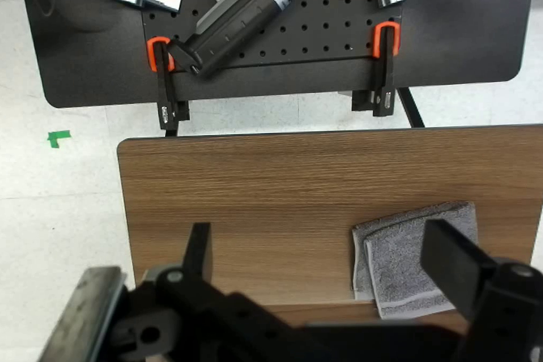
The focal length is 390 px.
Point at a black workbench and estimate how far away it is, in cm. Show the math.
Location: (93, 70)
Edges: (39, 67), (520, 67)
Size in pixels = 520 − 39 = 481 px
Physical size ≈ 58.2 cm
Distance from the camera = focal length × physical size ÷ size in pixels = 390 × 58.2 ÷ 481 = 47.2 cm
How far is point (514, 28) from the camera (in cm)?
46.2
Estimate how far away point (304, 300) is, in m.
0.65
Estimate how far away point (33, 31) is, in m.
0.46
